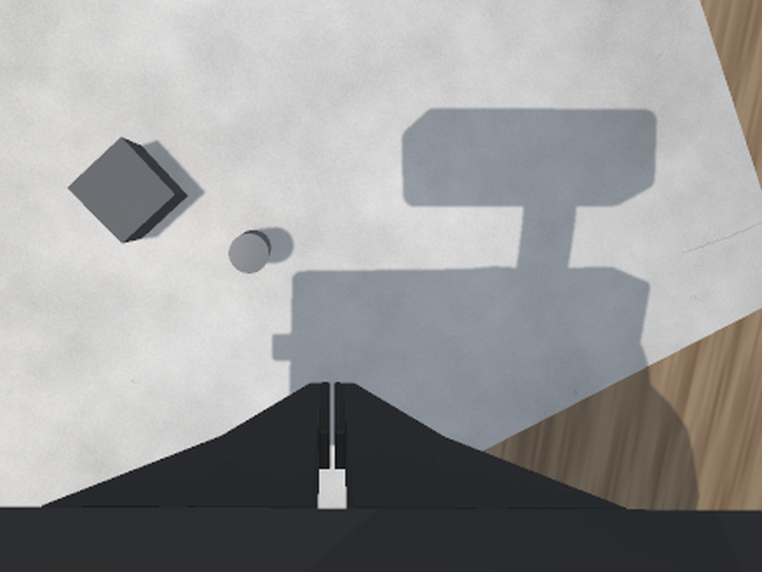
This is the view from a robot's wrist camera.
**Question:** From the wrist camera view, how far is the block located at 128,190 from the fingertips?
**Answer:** The straight-line distance between the gripper tips and the block located at 128,190 is 109 millimeters.

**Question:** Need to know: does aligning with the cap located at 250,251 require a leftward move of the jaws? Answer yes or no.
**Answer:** Yes

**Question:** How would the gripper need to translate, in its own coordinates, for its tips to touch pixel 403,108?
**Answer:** Measured from the fingertips in the gripper frame, pixel 403,108 lies 28 millimeters to the right, 62 millimeters up and 115 millimeters forward.

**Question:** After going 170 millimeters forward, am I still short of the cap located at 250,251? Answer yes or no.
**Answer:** No

